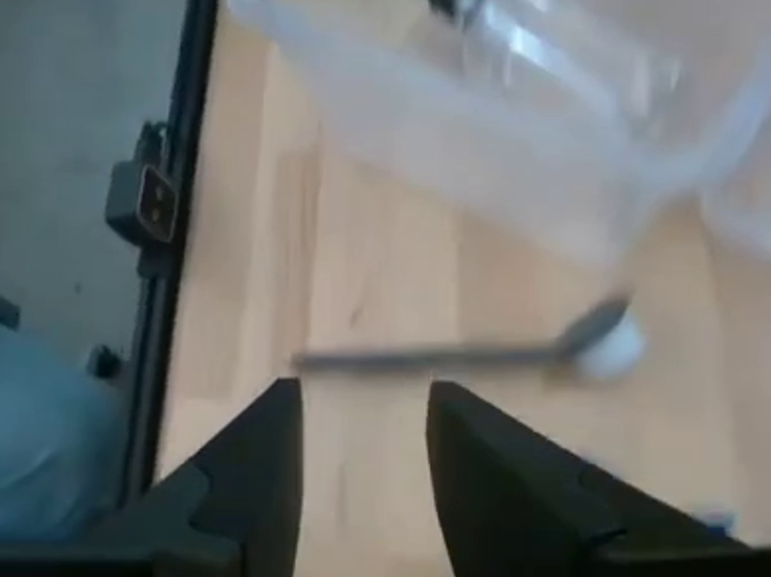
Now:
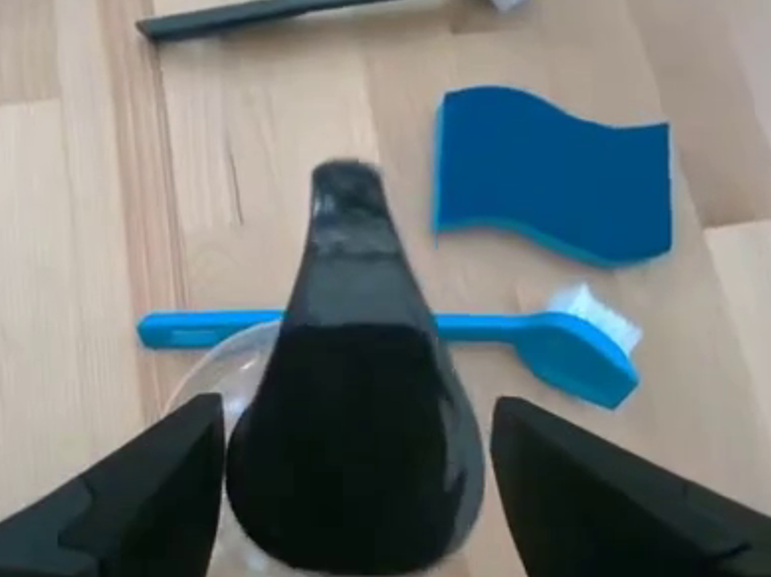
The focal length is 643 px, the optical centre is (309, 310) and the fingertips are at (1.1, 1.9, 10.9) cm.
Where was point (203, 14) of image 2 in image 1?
[342, 353]
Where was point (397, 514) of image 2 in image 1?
out of view
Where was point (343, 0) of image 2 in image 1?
[453, 356]
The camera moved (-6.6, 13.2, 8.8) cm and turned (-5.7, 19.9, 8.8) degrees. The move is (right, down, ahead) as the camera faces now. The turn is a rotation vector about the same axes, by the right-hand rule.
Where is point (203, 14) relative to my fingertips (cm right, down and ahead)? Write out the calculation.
Match in image 1: (342, 353)
Lens distortion: small
Without the rotation = (342, 353) rotated by (5.7, -19.9, -8.8) degrees = (115, 301)
Parallax in y = 301 - 14 = 287 px
Pixels from centre = 301 - 310 = -9 px
Depth = (focal length * move down - pixels from centre * move ahead) / parallax = (643 * 13.2 - (-9) * 8.8) / 287 = (8487.6 - (-79.2)) / 287 = 8566.8 / 287 = 29.8 cm
Right of the camera = (x - centre x) * depth / focal length = (203 - 309) * 29.8 / 643 = -4.9 cm
Down from the camera = (y - centre y) * depth / focal length = (14 - 310) * 29.8 / 643 = -13.7 cm
From the fingertips = (right, down, depth) - fingertips = (-4.9, -13.7, 29.8) - (1.1, 1.9, 10.9) = (-6.0, -15.6, 18.9) cm
Is that point where the fingertips would close? no
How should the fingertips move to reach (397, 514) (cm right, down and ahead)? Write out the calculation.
Match in image 1: out of view, so can't triangulate
Estimated depth ≈ 9.0 cm
Right of the camera = (x - centre x) * depth / focal length = (397 - 309) * 9.0 / 643 = 1.2 cm
Down from the camera = (y - centre y) * depth / focal length = (514 - 310) * 9.0 / 643 = 2.9 cm
From the fingertips = (right, down, depth) - fingertips = (1.2, 2.9, 9.0) - (1.1, 1.9, 10.9) = (0.1, 1.0, -1.9) cm
Is that point where the fingertips would close? yes
